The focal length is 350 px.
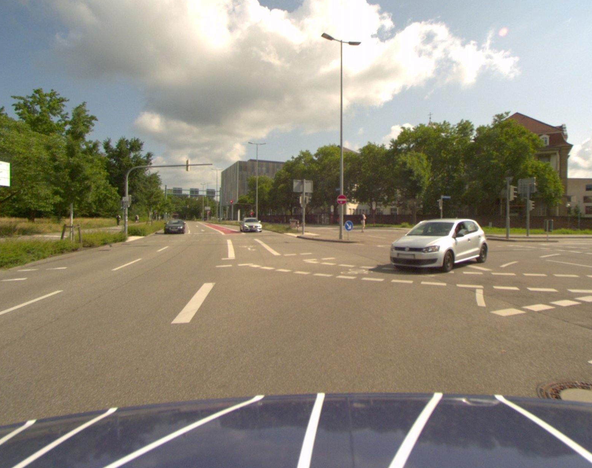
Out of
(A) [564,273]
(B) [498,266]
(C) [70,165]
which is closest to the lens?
(A) [564,273]

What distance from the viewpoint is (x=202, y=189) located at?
7374 cm

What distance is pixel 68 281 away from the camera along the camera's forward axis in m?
9.86

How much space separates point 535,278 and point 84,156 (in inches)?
755

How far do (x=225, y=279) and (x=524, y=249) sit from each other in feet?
45.7

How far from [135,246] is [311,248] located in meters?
11.1

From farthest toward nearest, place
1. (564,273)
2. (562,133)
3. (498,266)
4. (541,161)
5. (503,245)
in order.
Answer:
1. (562,133)
2. (541,161)
3. (503,245)
4. (498,266)
5. (564,273)

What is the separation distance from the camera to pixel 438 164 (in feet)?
202

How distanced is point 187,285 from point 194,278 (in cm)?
85

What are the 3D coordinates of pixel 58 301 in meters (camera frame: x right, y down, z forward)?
(-4.84, 1.37, 7.60)

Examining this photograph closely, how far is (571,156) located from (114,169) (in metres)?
89.1

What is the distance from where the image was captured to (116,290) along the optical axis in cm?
852

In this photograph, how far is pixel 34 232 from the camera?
2702 cm

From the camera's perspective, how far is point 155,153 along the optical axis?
8137 cm

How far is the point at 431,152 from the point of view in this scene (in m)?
55.4

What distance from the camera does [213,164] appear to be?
1071 inches

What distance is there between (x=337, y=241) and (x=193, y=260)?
10217 millimetres

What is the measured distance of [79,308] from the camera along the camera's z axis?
271 inches

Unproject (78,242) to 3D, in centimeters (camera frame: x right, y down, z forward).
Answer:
(-1086, 42, 1843)

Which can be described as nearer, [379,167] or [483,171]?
[483,171]

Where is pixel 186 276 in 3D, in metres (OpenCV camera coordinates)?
(-3.11, 1.21, 10.35)

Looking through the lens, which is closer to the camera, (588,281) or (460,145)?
(588,281)

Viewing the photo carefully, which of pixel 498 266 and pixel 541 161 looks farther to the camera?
pixel 541 161
